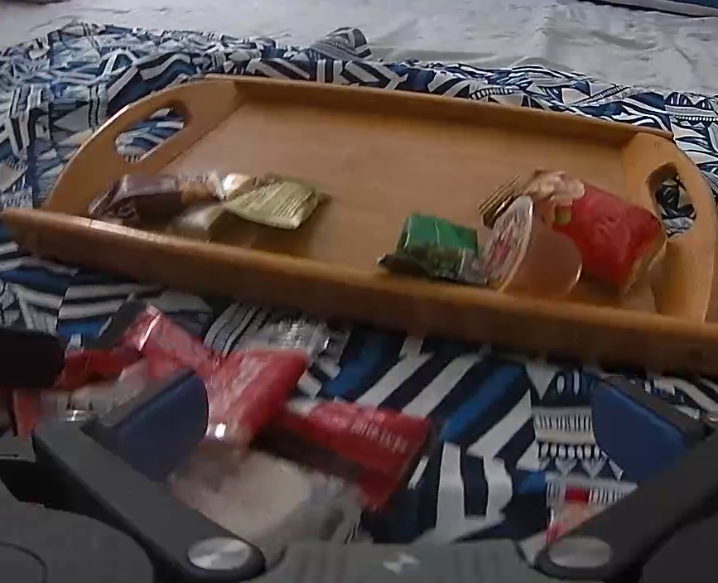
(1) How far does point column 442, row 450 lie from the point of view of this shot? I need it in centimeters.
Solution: 21 centimeters.
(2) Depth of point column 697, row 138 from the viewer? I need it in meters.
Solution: 0.46 meters.
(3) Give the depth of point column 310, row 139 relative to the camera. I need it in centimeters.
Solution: 42 centimeters.
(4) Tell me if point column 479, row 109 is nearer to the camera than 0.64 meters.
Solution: Yes.
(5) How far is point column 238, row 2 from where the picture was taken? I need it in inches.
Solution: 37 inches.
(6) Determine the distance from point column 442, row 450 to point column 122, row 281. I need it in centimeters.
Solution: 18 centimeters.
